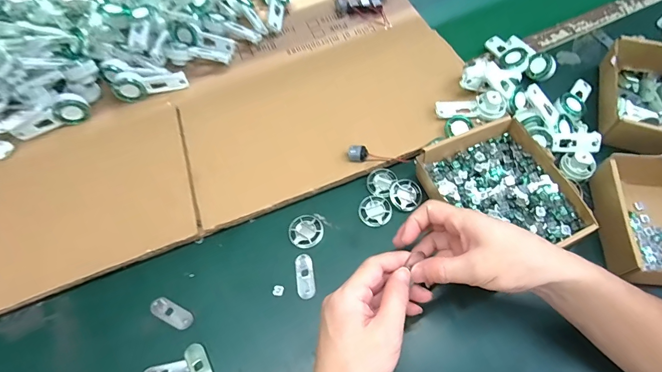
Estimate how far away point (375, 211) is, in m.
0.43
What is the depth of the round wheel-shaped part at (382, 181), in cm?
45.6
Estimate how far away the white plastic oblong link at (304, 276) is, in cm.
40.0
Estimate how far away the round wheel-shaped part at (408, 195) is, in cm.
44.2
